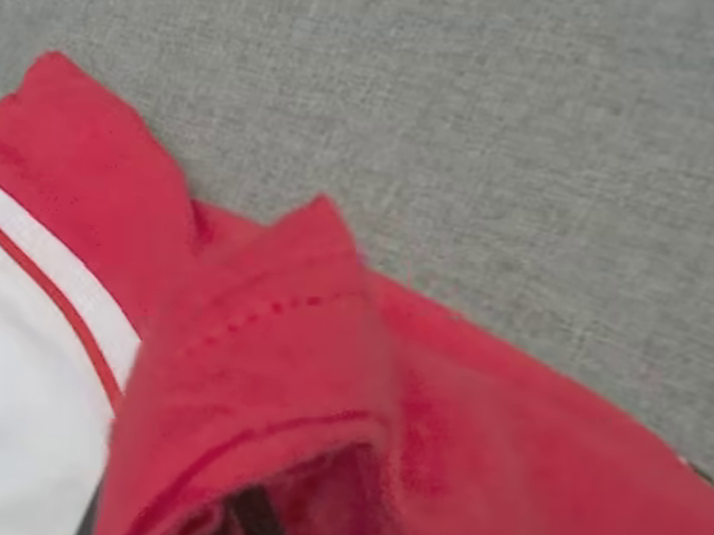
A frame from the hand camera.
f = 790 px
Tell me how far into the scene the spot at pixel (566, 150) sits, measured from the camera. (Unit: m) approx. 0.199 m
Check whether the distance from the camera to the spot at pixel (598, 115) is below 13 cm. nope
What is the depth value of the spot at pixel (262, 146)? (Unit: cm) approx. 21.7 cm
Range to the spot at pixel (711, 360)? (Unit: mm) approx. 179 mm
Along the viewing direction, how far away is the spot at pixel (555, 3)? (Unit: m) approx. 0.211 m
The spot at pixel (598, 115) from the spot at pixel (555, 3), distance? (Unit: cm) approx. 3.1 cm
